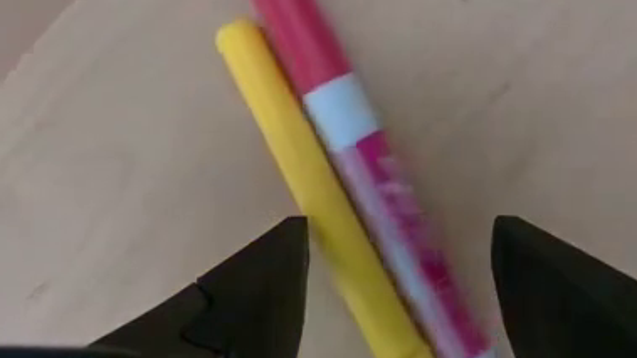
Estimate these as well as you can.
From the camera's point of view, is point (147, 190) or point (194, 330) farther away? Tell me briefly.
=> That would be point (147, 190).
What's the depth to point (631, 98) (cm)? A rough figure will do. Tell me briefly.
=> 11 centimeters.
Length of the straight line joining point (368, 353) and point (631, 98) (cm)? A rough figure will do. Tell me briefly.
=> I get 8 centimeters.
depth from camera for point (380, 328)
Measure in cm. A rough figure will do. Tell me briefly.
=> It's 11 centimeters away.
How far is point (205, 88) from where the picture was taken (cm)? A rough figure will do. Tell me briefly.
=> Somewhere near 12 centimeters.
